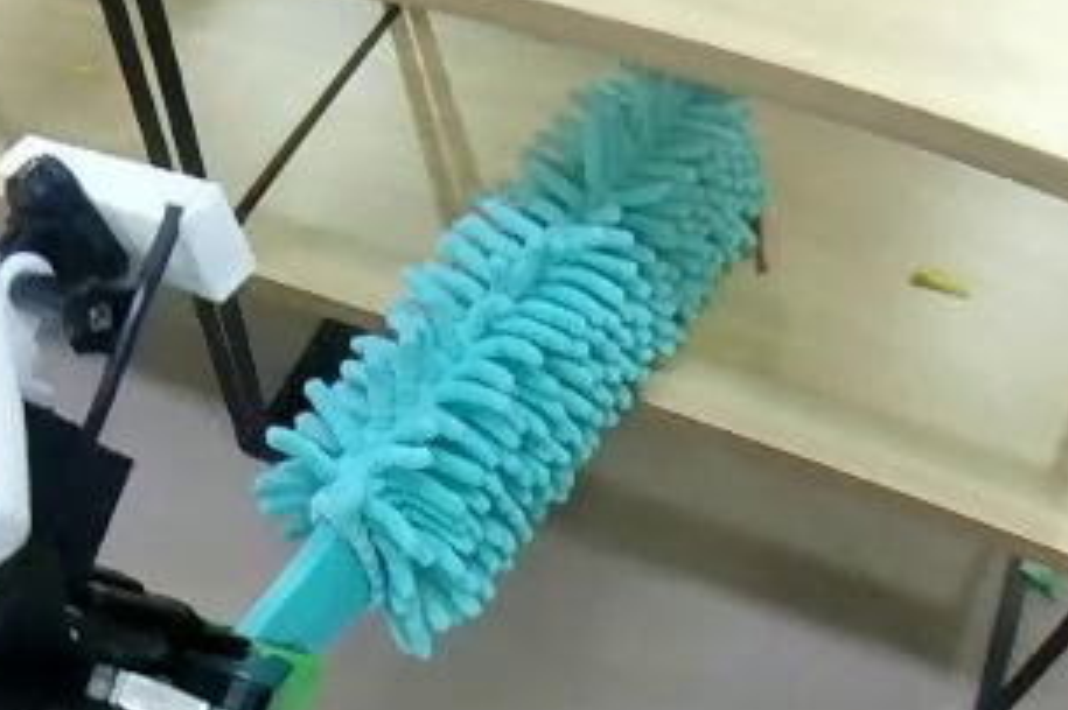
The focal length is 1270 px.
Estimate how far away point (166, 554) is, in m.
0.662
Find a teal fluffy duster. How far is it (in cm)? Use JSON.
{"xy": [460, 421], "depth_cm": 41.6}
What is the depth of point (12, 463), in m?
0.204
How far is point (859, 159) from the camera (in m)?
0.564
